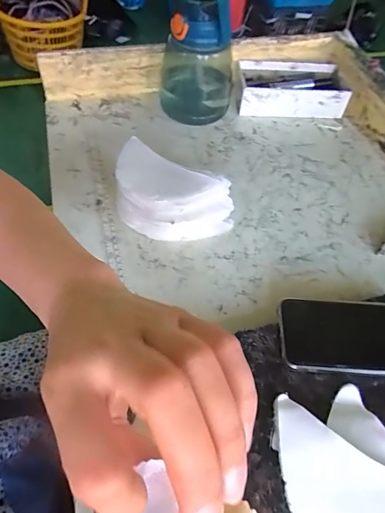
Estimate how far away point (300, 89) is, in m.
0.665
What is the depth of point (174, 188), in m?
0.452
